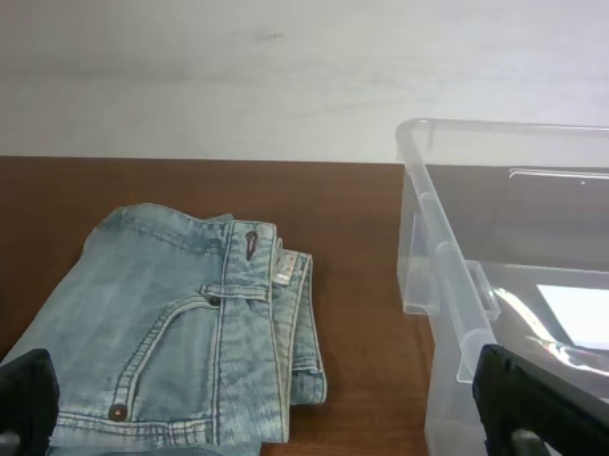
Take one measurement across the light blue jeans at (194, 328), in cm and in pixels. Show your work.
Real size: about 19.7 cm
Edges: (28, 327), (315, 330)
Apparent size = sqrt((315 - 28)^2 + (330 - 327)^2) = 287 px
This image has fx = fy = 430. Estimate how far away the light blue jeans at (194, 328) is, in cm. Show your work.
Depth = focal length * real size / apparent size = 430 * 19.7 / 287 = 29.5 cm
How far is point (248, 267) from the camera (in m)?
0.344
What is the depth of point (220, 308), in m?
0.312
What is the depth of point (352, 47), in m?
0.551
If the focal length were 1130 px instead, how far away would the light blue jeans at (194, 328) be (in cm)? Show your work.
Depth = focal length * real size / apparent size = 1130 * 19.7 / 287 = 77.6 cm
